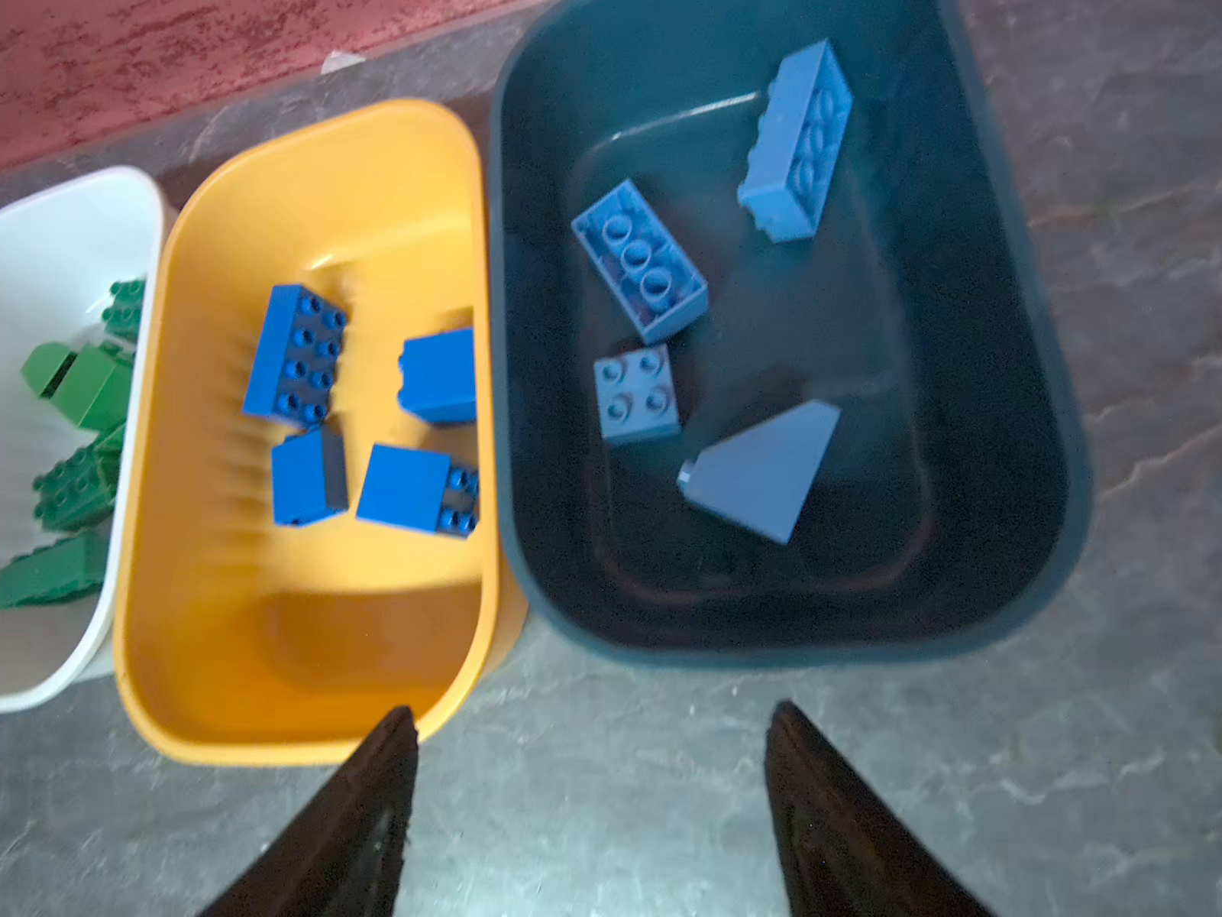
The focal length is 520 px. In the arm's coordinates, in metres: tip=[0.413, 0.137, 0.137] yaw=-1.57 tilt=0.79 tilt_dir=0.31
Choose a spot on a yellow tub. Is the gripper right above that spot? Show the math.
Yellow tub: at (279, 632)
Spot straight below the gripper: (668, 662)
Offset right in the picture ≈ -0.185 m
Offset up in the picture ≈ 0.010 m
Picture right, in the arm's axes = (cos(yaw), sin(yaw)) = (cos(-1.57), sin(-1.57)) = (0.001, -1.000)
Picture up, in the arm's axes = (-sin(yaw), cos(yaw)) = (1.000, 0.001)
Move = offset right × picture right + offset up × picture up = -0.185 × (0.001, -1.000) + 0.010 × (1.000, 0.001) = (0.010, 0.185) m
Target = tip + move = (0.413, 0.137) + (0.010, 0.185) = (0.423, 0.322) m
Length of the move = √(0.010² + 0.185²) = 0.185 m
Lined up (within 0.02 m)? 0.185 ≥ 0.02, so no
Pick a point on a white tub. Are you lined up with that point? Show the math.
White tub: at (91, 237)
Spot straight below the gripper: (668, 662)
Offset right in the picture ≈ -0.315 m
Offset up in the picture ≈ 0.215 m
Picture right, in the arm's axes = (cos(yaw), sin(yaw)) = (cos(-1.57), sin(-1.57)) = (0.001, -1.000)
Picture up, in the arm's axes = (-sin(yaw), cos(yaw)) = (1.000, 0.001)
Move = offset right × picture right + offset up × picture up = -0.315 × (0.001, -1.000) + 0.215 × (1.000, 0.001) = (0.215, 0.315) m
Target = tip + move = (0.413, 0.137) + (0.215, 0.315) = (0.628, 0.452) m
Length of the move = √(0.215² + 0.315²) = 0.381 m
Lined up (within 0.02 m)? 0.381 ≥ 0.02, so no
